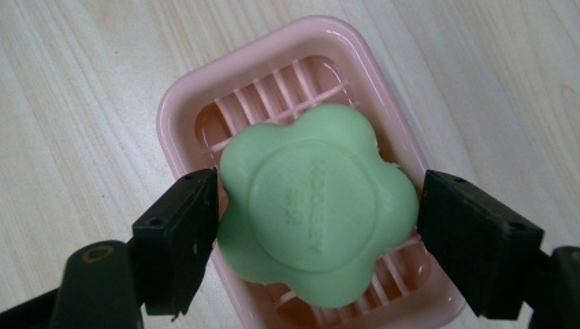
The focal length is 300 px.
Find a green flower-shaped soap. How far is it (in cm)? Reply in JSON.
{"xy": [323, 207], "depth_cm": 8.8}
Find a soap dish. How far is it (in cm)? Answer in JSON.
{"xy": [307, 67], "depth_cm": 13.3}
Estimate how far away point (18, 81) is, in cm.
15.1
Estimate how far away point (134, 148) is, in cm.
14.6
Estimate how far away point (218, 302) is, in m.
0.141
